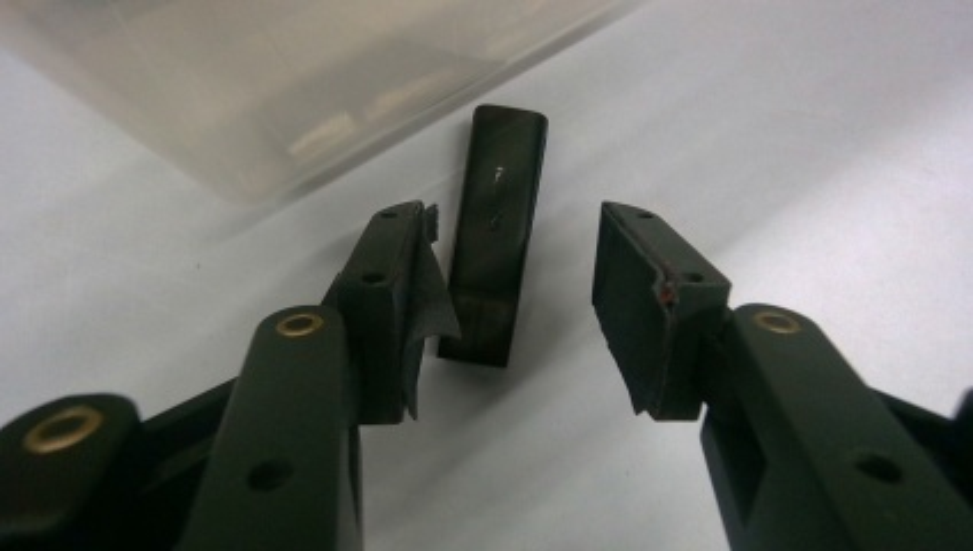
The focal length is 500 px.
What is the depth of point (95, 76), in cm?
12.6
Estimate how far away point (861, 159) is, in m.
0.13
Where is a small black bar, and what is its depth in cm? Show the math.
Location: (506, 157)
Endpoints: (474, 360), (512, 108)
Span in pixels = √((512 - 474)² + (360 - 108)²) = 255 px
True span ≈ 5.7 cm
Distance = focal length · true span / span in pixels = 500 · 5.7 / 255 = 11.2 cm
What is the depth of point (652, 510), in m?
0.11
